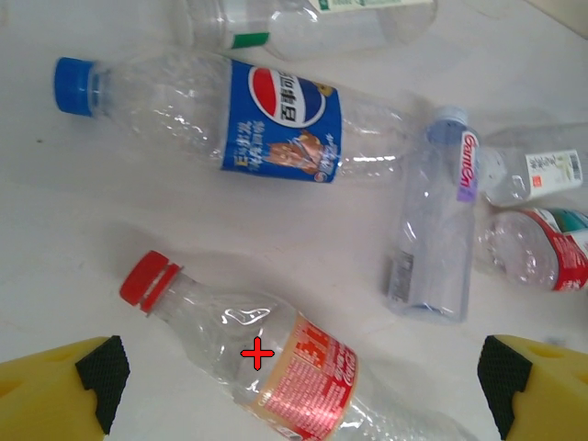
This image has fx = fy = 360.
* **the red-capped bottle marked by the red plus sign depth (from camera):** 7.2 in
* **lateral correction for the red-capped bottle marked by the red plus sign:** Left
